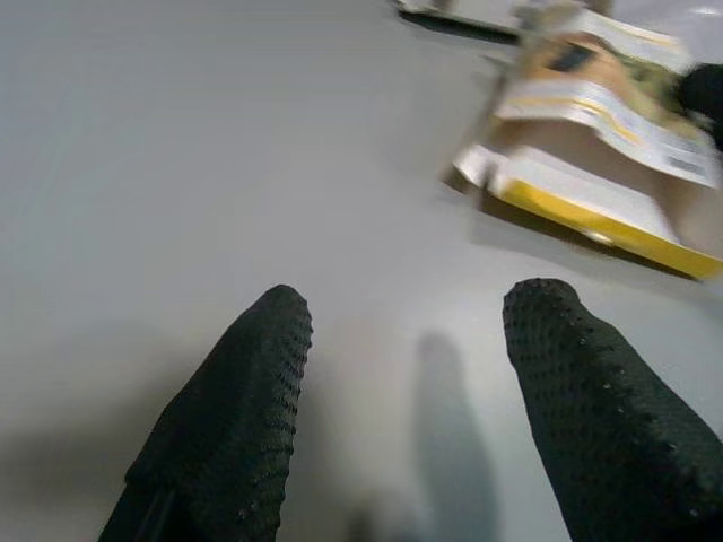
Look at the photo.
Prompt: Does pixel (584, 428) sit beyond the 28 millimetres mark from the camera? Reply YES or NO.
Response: YES

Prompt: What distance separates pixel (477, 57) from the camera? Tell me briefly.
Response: Pixel (477, 57) lies at roughly 312 millimetres from the camera.

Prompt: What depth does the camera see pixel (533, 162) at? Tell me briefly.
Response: The depth of pixel (533, 162) is 199 millimetres.

